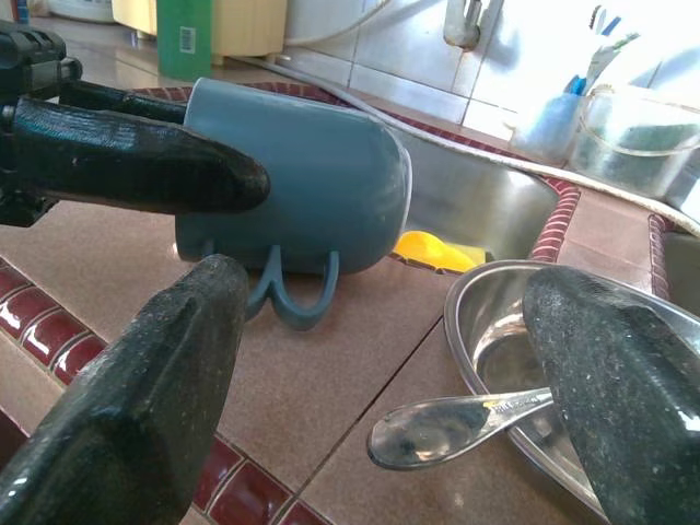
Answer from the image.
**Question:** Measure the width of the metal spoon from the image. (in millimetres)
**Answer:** Approximately 13mm.

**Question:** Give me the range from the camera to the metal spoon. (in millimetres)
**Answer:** Approximately 108mm.

